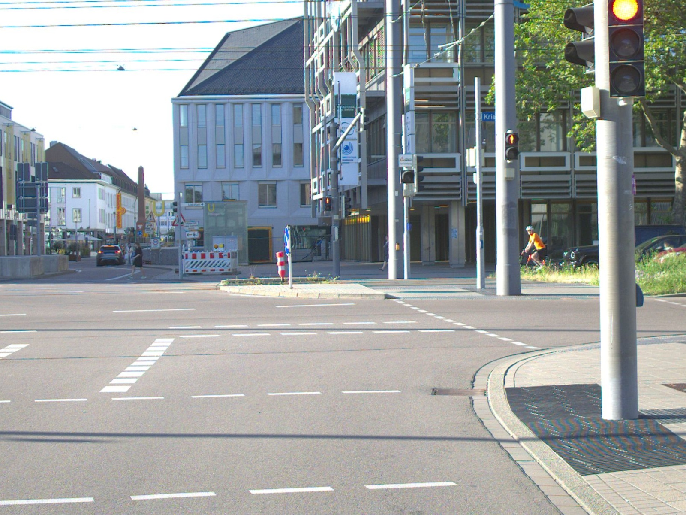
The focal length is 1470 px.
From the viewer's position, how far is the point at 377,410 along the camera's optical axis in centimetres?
1237

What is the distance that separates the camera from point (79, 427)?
36.9 ft

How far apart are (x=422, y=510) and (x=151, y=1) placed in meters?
27.5

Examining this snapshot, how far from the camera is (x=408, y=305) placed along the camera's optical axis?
87.6 ft

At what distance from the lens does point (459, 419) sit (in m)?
11.7

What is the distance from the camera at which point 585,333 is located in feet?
69.2

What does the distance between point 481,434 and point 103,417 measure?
121 inches

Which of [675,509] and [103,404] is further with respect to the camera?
[103,404]

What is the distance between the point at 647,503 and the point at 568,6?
5071 centimetres

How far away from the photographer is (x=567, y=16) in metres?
56.9

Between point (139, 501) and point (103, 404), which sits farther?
point (103, 404)

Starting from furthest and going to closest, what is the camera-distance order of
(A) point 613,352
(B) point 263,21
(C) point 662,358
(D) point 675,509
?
(B) point 263,21 → (A) point 613,352 → (C) point 662,358 → (D) point 675,509

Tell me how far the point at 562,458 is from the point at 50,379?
6.70 metres

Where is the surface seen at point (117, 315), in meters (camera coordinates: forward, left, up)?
(24.92, 3.83, -0.98)

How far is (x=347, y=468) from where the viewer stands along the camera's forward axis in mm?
9390

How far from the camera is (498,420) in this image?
38.7 feet

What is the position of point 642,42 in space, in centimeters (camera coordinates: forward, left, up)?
(5728, -1167, 831)

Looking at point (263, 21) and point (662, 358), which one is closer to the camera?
point (662, 358)

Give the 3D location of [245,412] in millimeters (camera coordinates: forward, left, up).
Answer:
(12249, 817, -1284)

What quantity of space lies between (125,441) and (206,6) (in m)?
24.6

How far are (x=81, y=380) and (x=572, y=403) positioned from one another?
5.00 m

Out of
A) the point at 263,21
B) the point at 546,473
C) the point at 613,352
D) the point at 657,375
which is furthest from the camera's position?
the point at 263,21

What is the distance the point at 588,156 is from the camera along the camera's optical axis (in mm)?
66356
